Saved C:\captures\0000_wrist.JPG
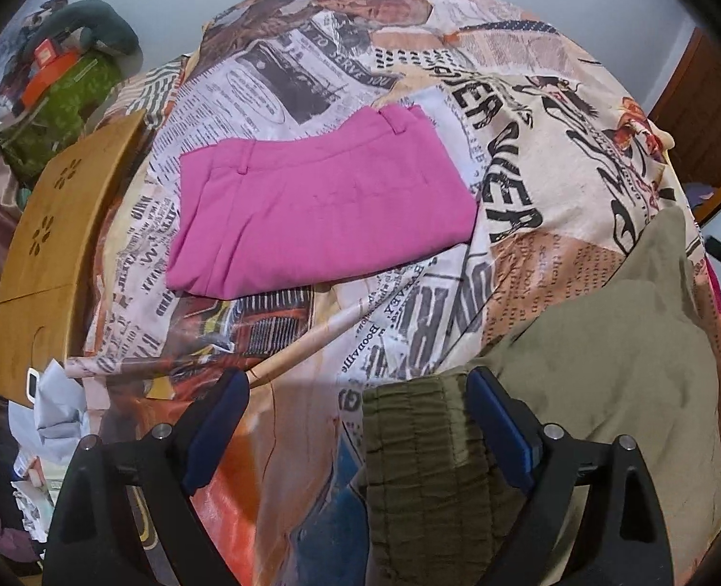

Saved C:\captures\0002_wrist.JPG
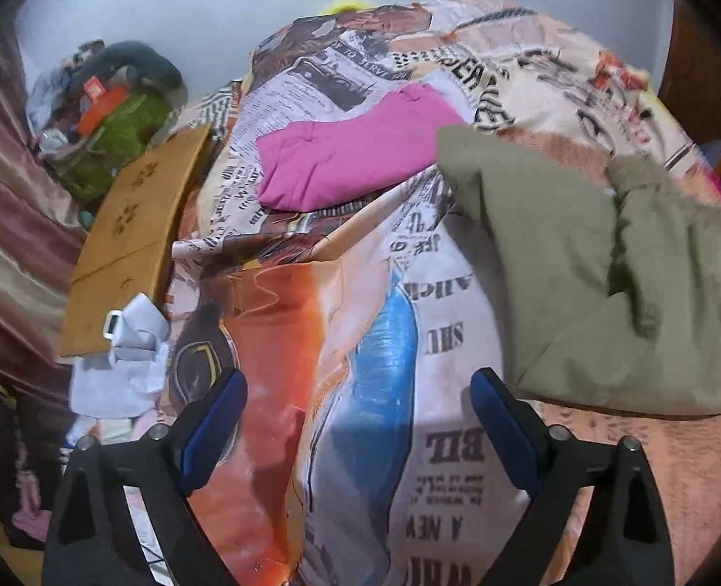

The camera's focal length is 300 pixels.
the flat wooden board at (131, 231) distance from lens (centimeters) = 40
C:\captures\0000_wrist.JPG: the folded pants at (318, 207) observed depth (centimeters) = 22
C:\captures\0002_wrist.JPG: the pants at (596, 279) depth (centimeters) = 11
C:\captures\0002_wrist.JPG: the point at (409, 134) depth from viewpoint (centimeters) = 29
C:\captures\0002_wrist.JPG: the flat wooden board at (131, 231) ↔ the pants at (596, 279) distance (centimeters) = 61
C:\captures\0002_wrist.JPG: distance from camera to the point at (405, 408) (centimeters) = 14
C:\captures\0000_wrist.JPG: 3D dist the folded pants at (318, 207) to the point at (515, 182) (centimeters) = 16
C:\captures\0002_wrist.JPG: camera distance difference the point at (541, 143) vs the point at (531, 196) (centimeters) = 8
